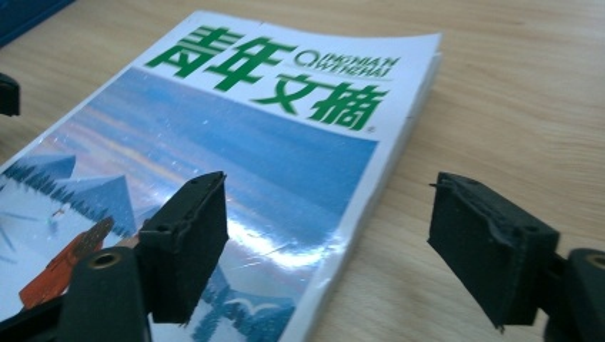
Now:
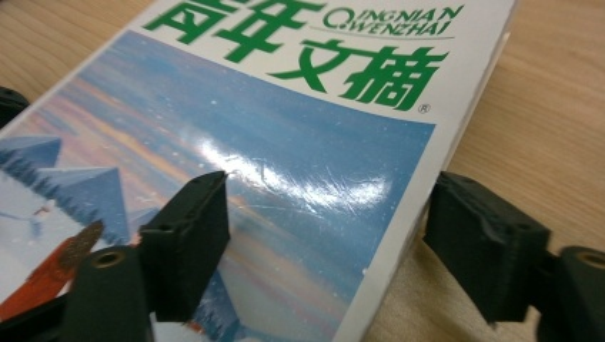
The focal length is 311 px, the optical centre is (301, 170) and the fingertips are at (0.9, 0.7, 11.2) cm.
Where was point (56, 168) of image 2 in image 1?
[71, 179]
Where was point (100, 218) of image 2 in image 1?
[110, 215]
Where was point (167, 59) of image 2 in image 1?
[166, 89]
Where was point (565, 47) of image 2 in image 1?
[463, 61]
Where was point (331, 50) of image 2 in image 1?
[301, 83]
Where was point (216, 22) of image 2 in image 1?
[207, 60]
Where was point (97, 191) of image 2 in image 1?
[107, 194]
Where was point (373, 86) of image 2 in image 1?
[333, 111]
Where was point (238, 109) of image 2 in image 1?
[225, 127]
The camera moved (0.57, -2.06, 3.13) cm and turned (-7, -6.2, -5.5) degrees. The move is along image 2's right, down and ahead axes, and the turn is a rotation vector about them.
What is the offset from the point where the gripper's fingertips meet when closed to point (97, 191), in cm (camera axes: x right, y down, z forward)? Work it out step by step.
Same point in image 1: (107, 194)
Lens distortion: small
Corrected for the turn = (107, 194) rotated by (7, 6.2, 5.5) degrees = (151, 140)
Disparity in x = 151 - 97 = 54 px
Pixels from centre = 151 - 301 = -150 px
Depth = (focal length * move right - pixels from centre * move ahead) / disparity = (311 * 0.57 - (-150) * 3.13) / 54 = (177.27 - (-469.5)) / 54 = 646.77 / 54 = 12.0 cm
Right of the camera = (x - centre x) * depth / focal length = (97 - 301) * 12.0 / 311 = -7.9 cm
Down from the camera = (y - centre y) * depth / focal length = (191 - 170) * 12.0 / 311 = 0.8 cm
Offset = (right, down, depth) - fingertips = (-7.9, 0.8, 12.0) - (0.9, 0.7, 11.2) = (-8.8, 0.1, 0.8) cm
If I closed now, would that point be between the fingertips? no
